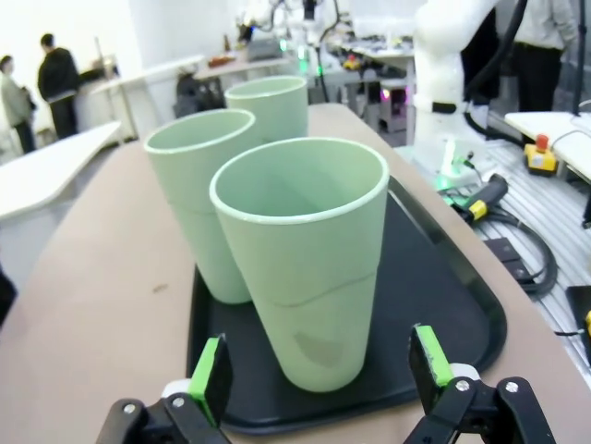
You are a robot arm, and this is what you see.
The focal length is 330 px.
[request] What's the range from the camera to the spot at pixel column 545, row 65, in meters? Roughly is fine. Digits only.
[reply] 1.58
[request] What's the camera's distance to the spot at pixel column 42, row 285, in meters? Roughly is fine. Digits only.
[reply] 0.36
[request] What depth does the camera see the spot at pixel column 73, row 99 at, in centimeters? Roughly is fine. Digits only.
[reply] 304
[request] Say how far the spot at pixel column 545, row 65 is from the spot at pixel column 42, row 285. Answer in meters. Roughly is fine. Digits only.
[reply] 2.59
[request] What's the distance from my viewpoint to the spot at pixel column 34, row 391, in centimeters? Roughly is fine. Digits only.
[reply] 23
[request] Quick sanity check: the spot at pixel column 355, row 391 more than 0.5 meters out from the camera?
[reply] No.
